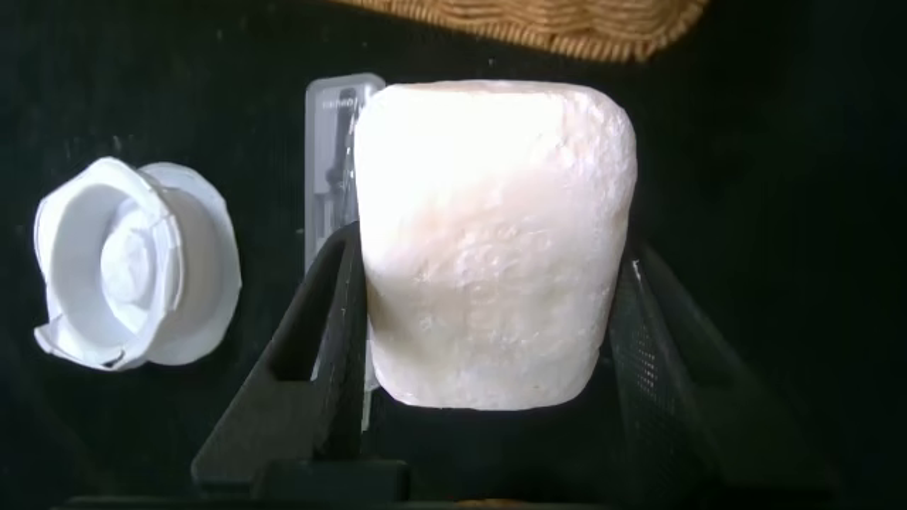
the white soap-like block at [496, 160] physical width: 6.2 centimeters.
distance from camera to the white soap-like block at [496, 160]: 9.8 centimeters.
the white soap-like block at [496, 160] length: 8.7 centimeters.
